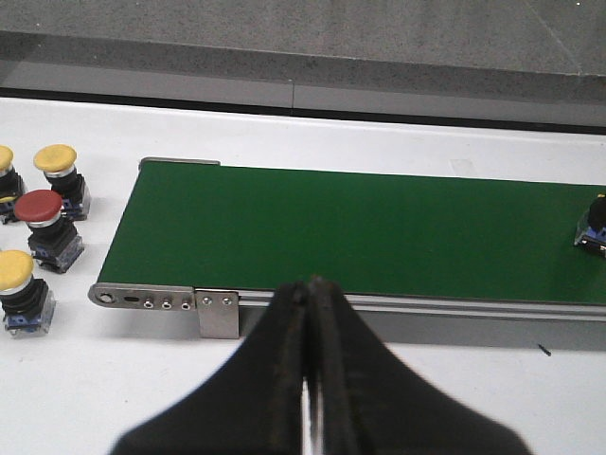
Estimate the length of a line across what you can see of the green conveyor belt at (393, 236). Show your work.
Actual span ≈ 40.2 cm
Endpoints: (121, 221), (572, 246)
Span in pixels = √((572 - 121)² + (246 - 221)²) = 452 px
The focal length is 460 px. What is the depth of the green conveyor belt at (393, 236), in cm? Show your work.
Distance from the camera = focal length × actual span / span in pixels = 460 × 40.2 / 452 = 40.9 cm
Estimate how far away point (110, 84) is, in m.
0.630
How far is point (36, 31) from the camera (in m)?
0.576
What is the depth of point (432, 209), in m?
0.444
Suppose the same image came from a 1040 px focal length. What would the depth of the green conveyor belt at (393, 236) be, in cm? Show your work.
Distance from the camera = focal length × actual span / span in pixels = 1040 × 40.2 / 452 = 92.5 cm
